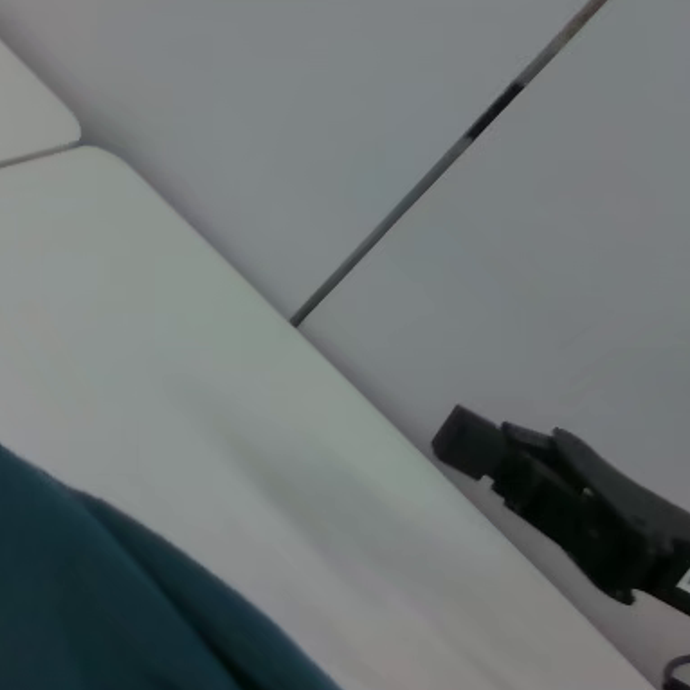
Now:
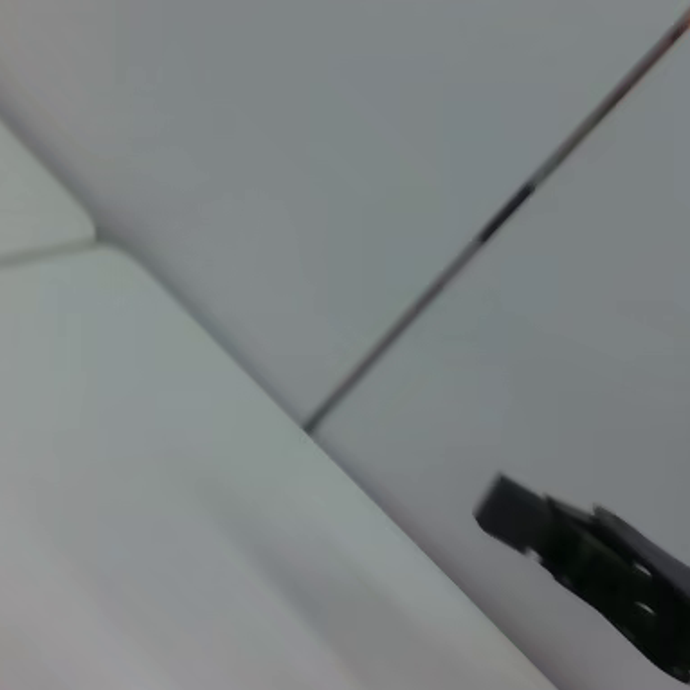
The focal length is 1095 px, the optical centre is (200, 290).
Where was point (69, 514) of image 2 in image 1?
[58, 427]
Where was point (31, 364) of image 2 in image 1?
[18, 277]
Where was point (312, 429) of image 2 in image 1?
[300, 323]
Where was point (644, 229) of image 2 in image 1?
[632, 126]
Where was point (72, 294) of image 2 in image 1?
[59, 200]
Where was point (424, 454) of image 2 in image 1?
[410, 349]
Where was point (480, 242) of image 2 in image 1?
[468, 139]
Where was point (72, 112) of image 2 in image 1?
[55, 5]
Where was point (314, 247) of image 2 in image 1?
[302, 145]
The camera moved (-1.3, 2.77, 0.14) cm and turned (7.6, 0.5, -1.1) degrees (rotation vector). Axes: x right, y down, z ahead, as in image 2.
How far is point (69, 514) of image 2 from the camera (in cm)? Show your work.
Match in image 1: (58, 427)
Lens distortion: small
Corrected for the turn = (58, 427) rotated by (-7.6, -0.5, 1.1) degrees = (40, 575)
Shift in y = 575 − 514 = 61 px
Pixels from centre = 575 − 290 = 285 px
Depth = (focal length × move down − pixels from centre × move ahead) / shift = (1095 × 2.77 − 285 × 0.14) / 61 = (3033.15 − 39.9) / 61 = 2993.25 / 61 = 49.1 cm
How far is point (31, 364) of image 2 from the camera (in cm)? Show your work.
Match in image 1: (18, 277)
Lens distortion: small
Corrected for the turn = (18, 277) rotated by (-7.6, -0.5, 1.1) degrees = (6, 419)
Shift in y = 419 − 364 = 55 px
Pixels from centre = 419 − 290 = 129 px
Depth = (focal length × move down − pixels from centre × move ahead) / shift = (1095 × 2.77 − 129 × 0.14) / 55 = (3033.15 − 18.06) / 55 = 3015.09 / 55 = 54.8 cm
